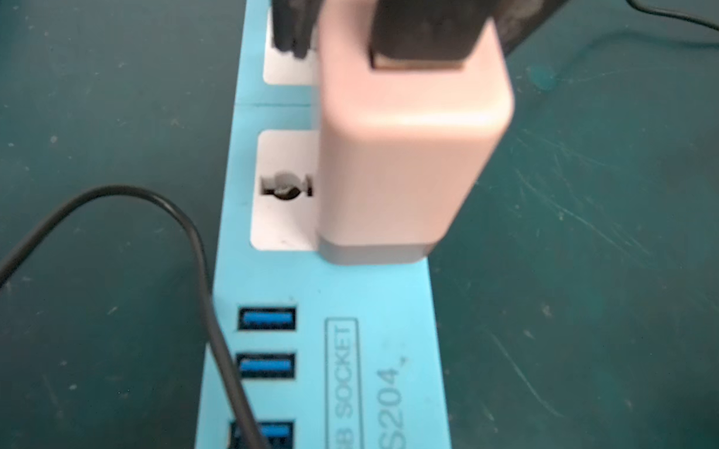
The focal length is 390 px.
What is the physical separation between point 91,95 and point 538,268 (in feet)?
0.524

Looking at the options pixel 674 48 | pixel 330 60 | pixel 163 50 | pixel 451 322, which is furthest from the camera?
pixel 674 48

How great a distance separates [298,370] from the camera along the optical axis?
0.245 ft

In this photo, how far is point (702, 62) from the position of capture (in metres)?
0.189

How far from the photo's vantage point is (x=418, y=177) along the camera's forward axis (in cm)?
6.4

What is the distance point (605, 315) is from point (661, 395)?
0.075 ft

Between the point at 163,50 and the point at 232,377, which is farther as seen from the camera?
the point at 163,50

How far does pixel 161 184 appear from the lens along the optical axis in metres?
0.121

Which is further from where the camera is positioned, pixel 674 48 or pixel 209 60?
pixel 674 48

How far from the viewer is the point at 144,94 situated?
5.45 inches

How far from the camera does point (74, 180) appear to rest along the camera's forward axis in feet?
0.382

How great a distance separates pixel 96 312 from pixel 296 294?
60mm

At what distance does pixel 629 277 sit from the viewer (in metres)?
0.129

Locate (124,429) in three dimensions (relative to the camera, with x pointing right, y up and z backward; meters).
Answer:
(-0.057, -0.047, -0.087)

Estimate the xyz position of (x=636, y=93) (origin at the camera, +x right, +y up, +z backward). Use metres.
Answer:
(0.111, 0.049, -0.174)

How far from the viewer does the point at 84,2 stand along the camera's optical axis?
0.515 ft

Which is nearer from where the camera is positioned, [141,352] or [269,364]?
[269,364]

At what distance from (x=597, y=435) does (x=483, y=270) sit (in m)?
0.049

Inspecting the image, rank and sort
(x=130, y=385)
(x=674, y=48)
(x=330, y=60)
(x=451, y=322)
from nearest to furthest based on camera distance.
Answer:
(x=330, y=60), (x=130, y=385), (x=451, y=322), (x=674, y=48)

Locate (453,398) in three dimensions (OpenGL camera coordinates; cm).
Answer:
(2.4, -4.3, -10.3)

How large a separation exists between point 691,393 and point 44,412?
0.555 feet

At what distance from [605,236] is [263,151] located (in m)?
0.112

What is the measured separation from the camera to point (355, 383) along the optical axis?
75 mm
